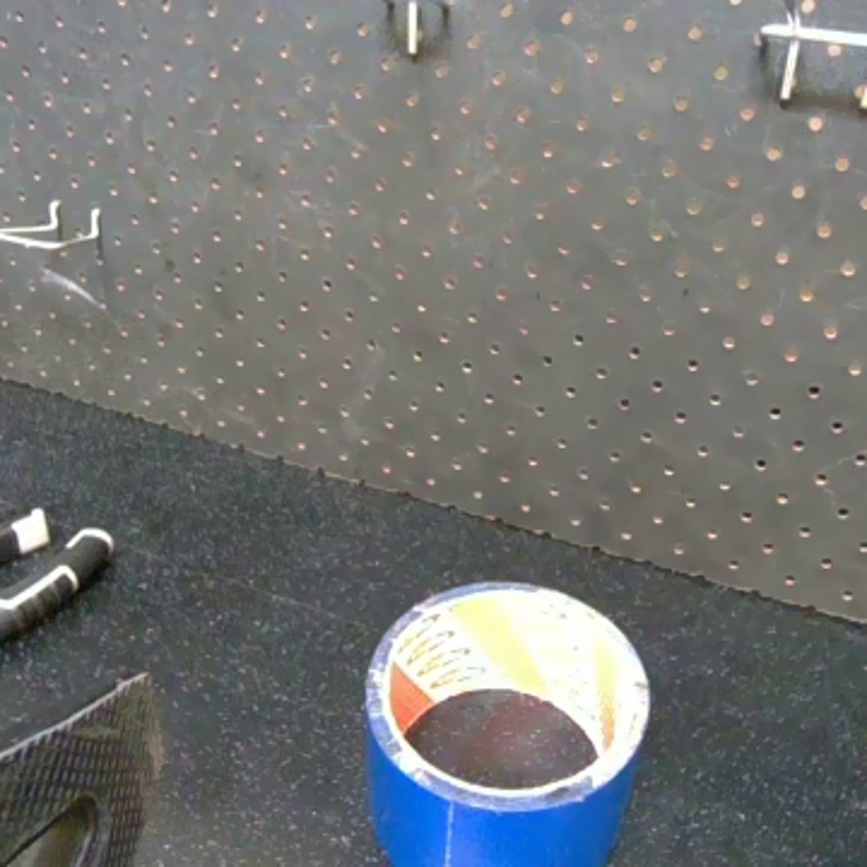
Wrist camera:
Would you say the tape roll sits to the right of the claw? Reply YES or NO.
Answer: NO
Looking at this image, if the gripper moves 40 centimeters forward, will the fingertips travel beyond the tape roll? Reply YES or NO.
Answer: YES
